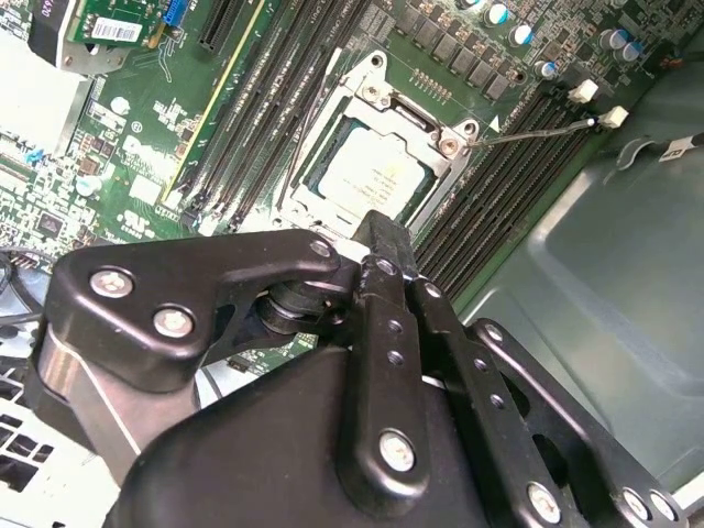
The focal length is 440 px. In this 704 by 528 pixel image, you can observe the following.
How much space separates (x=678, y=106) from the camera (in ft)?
0.634

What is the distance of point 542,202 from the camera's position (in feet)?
0.772

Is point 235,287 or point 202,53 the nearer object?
point 235,287

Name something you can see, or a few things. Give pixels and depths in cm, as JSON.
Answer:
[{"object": "thin lever rod", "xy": [542, 133], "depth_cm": 21.4}, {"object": "cpu", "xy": [369, 169], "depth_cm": 21.8}]

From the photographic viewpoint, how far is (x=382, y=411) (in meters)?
0.071

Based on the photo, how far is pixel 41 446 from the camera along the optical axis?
0.747ft

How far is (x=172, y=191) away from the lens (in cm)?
20.1

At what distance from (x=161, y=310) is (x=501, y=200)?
0.651 feet

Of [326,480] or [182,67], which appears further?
[182,67]

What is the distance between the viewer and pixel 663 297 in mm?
155

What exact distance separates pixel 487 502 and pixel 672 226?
0.499ft

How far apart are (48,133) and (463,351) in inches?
8.47

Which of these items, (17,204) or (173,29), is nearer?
(173,29)

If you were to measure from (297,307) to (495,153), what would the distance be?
0.152m

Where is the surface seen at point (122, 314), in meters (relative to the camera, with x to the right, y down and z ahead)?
(-0.036, 0.008, 0.068)

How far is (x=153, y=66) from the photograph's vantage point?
203 millimetres

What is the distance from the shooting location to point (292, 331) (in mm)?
118

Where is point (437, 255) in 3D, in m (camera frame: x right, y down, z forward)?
(0.049, -0.003, 0.245)
